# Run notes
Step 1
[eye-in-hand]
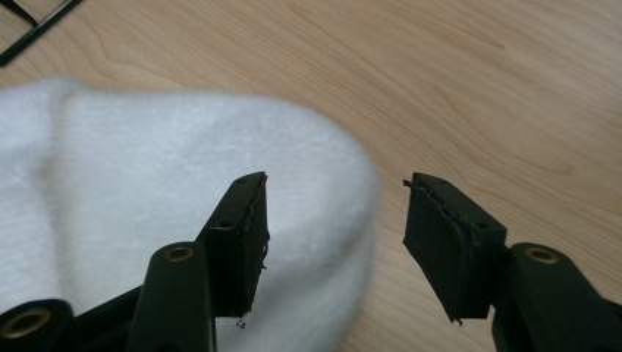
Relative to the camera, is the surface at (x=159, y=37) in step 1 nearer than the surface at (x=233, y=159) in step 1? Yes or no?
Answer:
No
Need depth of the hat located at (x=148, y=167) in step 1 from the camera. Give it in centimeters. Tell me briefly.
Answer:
Maybe 17.2 centimeters.
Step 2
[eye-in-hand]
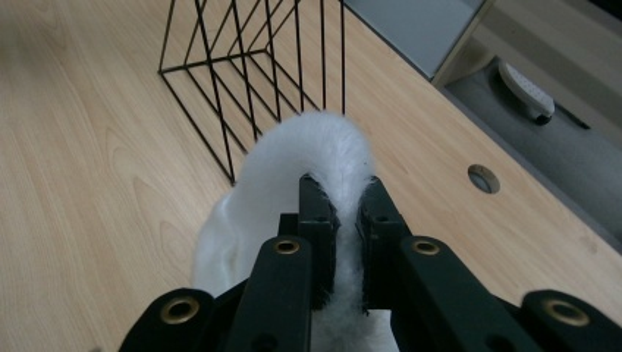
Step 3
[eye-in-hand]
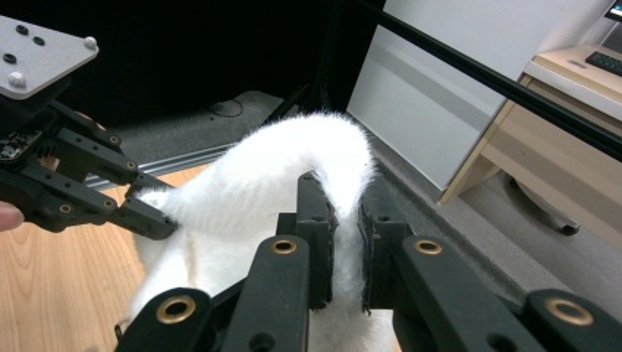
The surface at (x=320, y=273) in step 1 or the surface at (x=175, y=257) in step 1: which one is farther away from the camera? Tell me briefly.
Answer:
I think the surface at (x=320, y=273) in step 1.
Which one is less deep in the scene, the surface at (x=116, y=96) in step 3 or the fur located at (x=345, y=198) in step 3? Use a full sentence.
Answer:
The fur located at (x=345, y=198) in step 3 is closer to the camera.
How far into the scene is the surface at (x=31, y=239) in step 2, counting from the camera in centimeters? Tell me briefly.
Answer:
25.9 centimeters.
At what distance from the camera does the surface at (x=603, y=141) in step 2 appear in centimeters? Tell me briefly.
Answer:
It's 171.7 centimeters away.
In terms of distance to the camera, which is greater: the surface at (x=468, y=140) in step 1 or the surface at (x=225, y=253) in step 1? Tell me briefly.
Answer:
The surface at (x=468, y=140) in step 1 lies farther out.
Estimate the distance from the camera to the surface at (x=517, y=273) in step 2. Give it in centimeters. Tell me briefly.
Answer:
It's about 36.1 centimeters away.
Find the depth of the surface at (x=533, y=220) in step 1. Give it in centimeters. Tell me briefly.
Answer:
That's 18.7 centimeters.
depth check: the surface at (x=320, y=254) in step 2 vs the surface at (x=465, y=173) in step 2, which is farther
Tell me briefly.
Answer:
The surface at (x=465, y=173) in step 2 is further away.
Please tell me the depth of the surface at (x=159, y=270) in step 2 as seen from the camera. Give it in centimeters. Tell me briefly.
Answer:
Looks like 27.0 centimeters.
